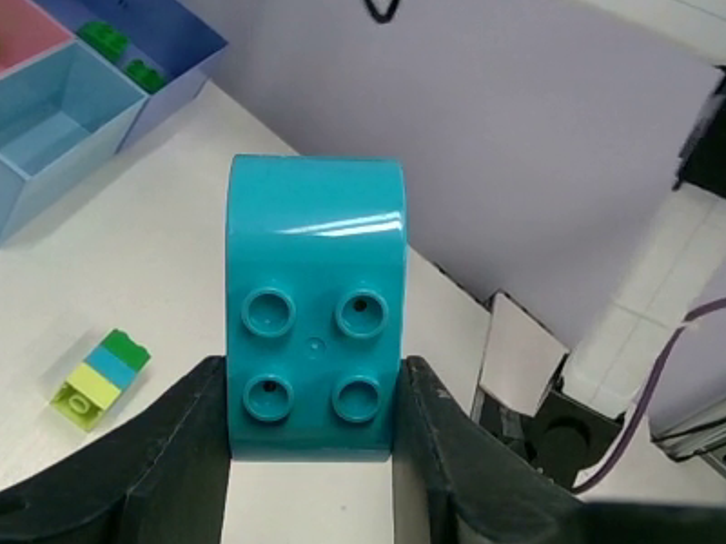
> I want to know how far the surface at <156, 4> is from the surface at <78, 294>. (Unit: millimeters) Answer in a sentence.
The 3D distance between the surface at <156, 4> and the surface at <78, 294> comes to 346 mm.
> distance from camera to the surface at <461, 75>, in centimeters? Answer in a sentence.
The camera sees the surface at <461, 75> at a depth of 77.6 cm.
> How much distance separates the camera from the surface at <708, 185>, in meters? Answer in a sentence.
The camera sees the surface at <708, 185> at a depth of 0.465 m.
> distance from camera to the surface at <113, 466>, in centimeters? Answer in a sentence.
The depth of the surface at <113, 466> is 8.6 cm.
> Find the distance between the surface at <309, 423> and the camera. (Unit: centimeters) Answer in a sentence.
In this image, the depth of the surface at <309, 423> is roughly 12.3 cm.
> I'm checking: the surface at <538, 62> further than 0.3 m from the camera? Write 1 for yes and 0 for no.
1
